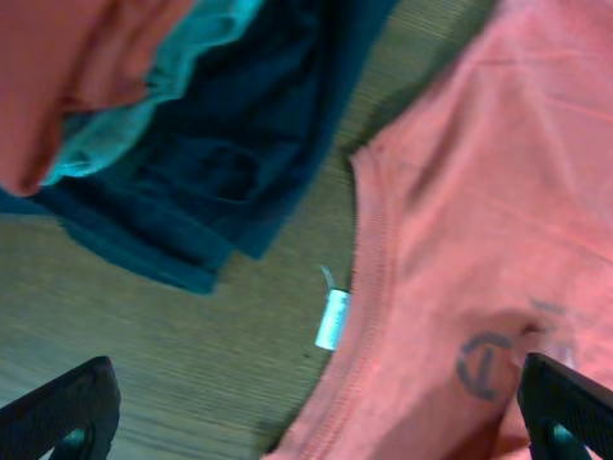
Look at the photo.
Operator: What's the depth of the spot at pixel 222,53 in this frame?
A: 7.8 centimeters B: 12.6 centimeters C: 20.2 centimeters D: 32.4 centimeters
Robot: C
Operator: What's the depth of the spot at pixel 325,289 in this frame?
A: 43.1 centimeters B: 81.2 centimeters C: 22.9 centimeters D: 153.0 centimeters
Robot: C
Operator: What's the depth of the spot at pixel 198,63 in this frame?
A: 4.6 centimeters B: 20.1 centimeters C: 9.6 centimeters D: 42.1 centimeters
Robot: B
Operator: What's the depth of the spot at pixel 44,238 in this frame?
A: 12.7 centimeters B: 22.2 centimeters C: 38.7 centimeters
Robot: B
